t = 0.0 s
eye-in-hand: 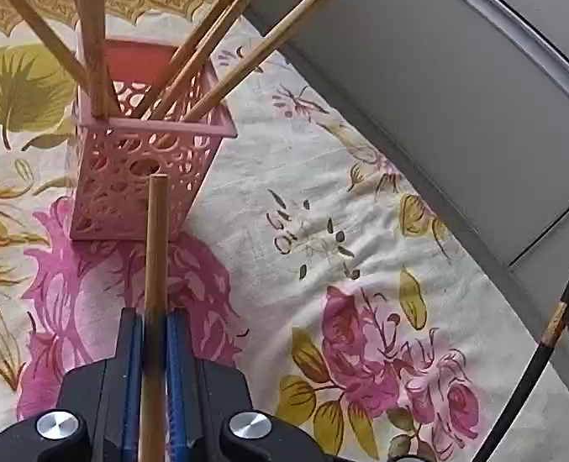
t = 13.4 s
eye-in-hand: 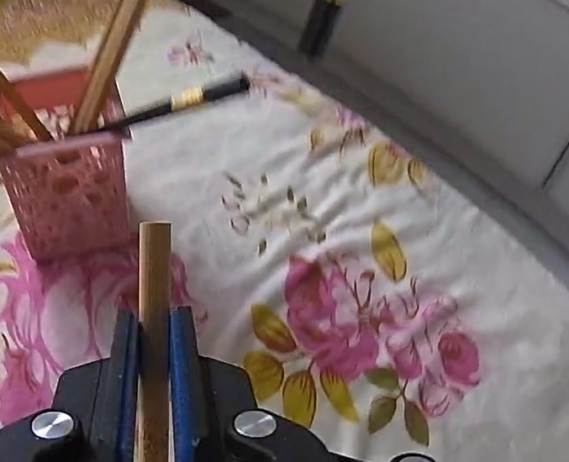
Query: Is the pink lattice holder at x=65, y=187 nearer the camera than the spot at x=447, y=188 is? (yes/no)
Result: yes
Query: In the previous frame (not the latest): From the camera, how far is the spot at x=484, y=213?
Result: around 33.0 in
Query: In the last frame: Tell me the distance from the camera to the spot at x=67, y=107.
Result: around 11.7 in
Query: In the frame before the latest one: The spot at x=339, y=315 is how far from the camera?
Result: around 13.3 in
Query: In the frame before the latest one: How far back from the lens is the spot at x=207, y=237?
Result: around 13.1 in
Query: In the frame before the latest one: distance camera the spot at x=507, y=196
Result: around 31.3 in
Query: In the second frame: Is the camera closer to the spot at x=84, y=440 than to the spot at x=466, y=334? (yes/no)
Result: yes
